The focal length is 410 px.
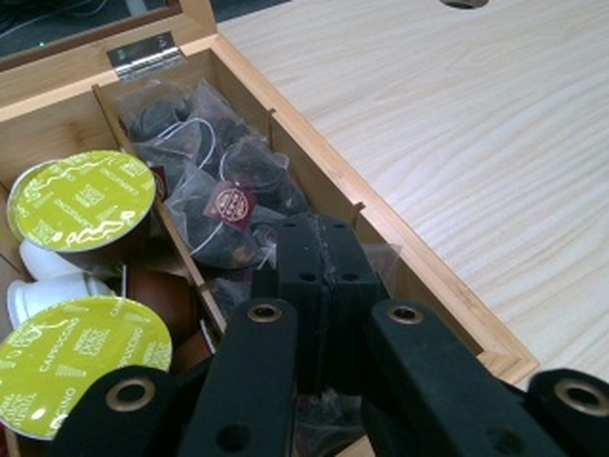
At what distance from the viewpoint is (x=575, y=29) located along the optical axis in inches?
15.19

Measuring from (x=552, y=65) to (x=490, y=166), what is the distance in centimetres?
14.1

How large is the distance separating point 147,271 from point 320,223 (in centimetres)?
9.1

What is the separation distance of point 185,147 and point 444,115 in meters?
0.202

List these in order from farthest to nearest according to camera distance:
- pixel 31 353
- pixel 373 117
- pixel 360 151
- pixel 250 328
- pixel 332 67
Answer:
1. pixel 332 67
2. pixel 373 117
3. pixel 360 151
4. pixel 31 353
5. pixel 250 328

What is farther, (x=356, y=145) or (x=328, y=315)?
(x=356, y=145)

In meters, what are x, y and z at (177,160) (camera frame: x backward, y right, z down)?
(-0.198, -0.062, -0.033)

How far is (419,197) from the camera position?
0.268 meters

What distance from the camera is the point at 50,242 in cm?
14.3

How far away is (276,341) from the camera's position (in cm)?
6.5

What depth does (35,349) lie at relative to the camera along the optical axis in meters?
0.123

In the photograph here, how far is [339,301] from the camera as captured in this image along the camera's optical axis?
82mm

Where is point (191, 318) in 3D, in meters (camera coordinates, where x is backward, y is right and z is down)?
(-0.169, -0.047, 0.038)

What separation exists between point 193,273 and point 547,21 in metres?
0.414

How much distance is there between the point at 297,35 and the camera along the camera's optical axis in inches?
14.87

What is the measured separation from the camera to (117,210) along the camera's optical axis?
0.504 ft

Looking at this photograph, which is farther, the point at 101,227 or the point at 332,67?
the point at 332,67
